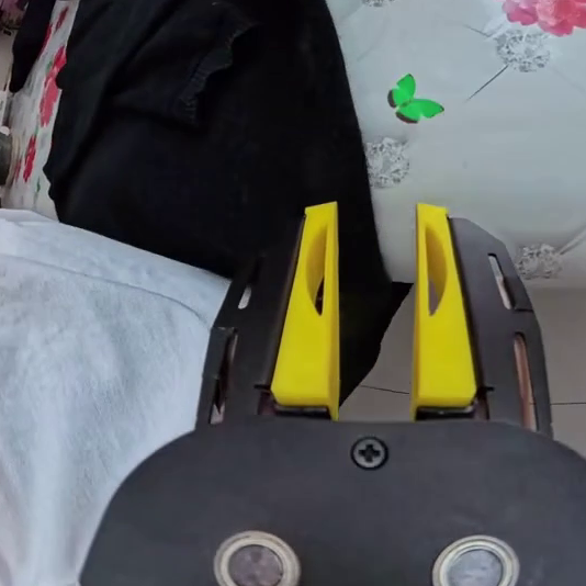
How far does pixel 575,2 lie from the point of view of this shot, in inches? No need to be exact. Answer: 4 in
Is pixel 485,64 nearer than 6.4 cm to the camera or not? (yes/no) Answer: No
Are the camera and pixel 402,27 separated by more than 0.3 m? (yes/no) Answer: No
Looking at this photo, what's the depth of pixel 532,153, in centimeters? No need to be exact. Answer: 15 cm
